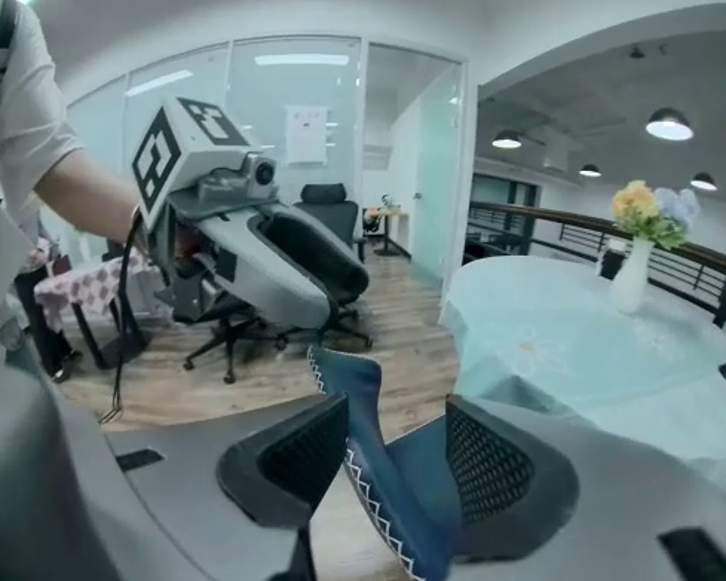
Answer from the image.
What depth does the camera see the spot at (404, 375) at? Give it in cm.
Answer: 127.4 centimetres from the camera.
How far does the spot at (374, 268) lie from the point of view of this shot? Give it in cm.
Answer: 308.9 centimetres from the camera.
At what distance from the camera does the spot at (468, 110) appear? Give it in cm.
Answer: About 155.6 centimetres.
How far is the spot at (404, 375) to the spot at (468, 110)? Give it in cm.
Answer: Roughly 228.0 centimetres in a straight line.
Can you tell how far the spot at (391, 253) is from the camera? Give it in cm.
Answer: The depth is 377.8 centimetres.
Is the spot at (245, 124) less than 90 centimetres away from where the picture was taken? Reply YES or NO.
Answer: NO
